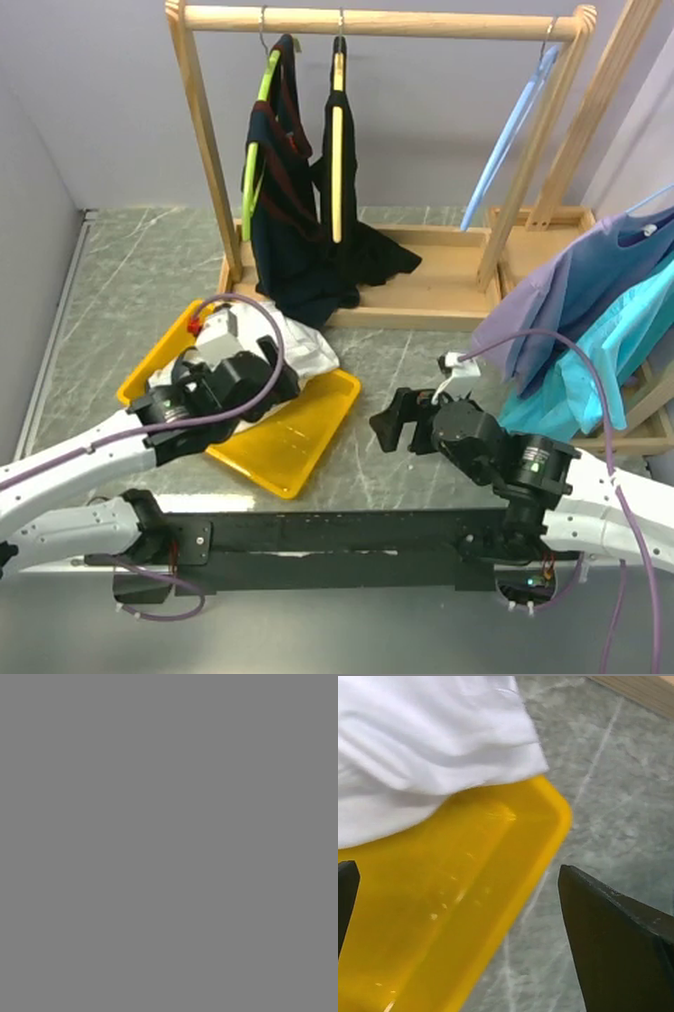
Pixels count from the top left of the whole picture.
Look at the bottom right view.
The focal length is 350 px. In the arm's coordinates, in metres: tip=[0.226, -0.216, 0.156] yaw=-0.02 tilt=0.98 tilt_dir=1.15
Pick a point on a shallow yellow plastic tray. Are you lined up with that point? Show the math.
Shallow yellow plastic tray: at (455, 909)
Where the gripper would land if lowered vertically: (372, 849)
Gap right in the image ≈ 0.071 m
Gap up in the image ≈ -0.053 m
Image right, in the arm's axes = (cos(yaw), sin(yaw)) = (cos(-0.02), sin(-0.02)) = (1.000, -0.020)
Image up, in the arm's axes = (-sin(yaw), cos(yaw)) = (0.020, 1.000)
Move = gap right × image right + gap up × image up = 0.071 × (1.000, -0.020) + (-0.053) × (0.020, 1.000) = (0.070, -0.054) m
New position = tip + move = (0.226, -0.216) + (0.070, -0.054) = (0.296, -0.270) m
Distance to move = √(0.070² + (-0.054)²) = 0.088 m
Lined up (within 0.02 m)? 0.088 ≥ 0.02, so no
